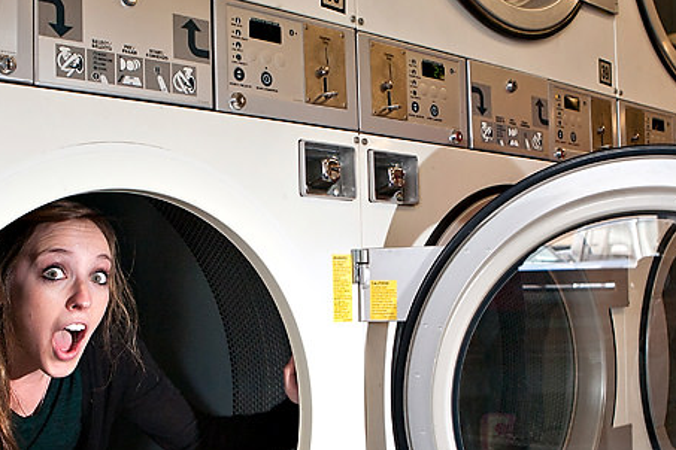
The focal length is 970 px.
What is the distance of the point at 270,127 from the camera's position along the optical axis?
163 centimetres

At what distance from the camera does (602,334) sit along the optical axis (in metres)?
1.82

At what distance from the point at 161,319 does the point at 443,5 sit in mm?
857

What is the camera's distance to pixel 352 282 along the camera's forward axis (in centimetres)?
177

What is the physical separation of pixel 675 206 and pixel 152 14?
34.4 inches

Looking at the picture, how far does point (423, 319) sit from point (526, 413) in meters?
0.31

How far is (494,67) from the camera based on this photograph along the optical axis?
2.13 metres

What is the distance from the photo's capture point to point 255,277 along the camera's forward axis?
1673mm

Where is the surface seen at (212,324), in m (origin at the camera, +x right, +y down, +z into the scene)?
(-0.24, 0.19, 1.81)

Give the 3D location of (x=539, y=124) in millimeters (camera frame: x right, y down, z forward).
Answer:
(451, -226, 2241)

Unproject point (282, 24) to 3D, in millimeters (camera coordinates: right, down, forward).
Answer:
(-96, -343, 1671)

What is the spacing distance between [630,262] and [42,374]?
1.02 meters

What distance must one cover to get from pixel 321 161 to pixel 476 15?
23.0 inches

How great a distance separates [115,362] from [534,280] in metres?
0.76

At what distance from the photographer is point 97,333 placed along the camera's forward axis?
65.4 inches

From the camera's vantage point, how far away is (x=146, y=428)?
177 centimetres

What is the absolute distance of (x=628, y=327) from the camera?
1789mm

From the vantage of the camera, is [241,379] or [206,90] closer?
[206,90]

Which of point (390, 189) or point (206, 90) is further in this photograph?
point (390, 189)

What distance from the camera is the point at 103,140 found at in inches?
54.6
